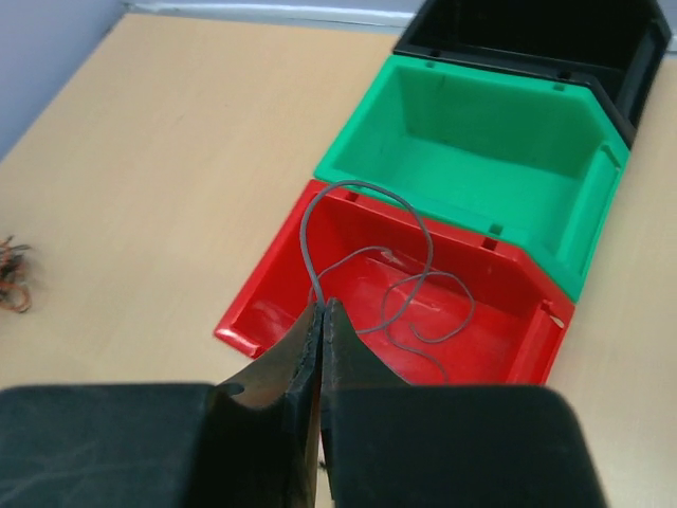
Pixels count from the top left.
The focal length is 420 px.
Where along the depth axis is the spot at (8,130), counting from the camera? (Unit: cm) Answer in a sentence.
Answer: The spot at (8,130) has a depth from the camera of 54.8 cm.
Give me the range from the camera to the spot at (470,306). (Unit: cm) Answer in a sentence.
Answer: The image puts the spot at (470,306) at a depth of 29.3 cm.
Would you say the spot at (613,158) is behind the spot at (505,173), depth-wise, from the camera's view? Reply YES or NO.
Answer: NO
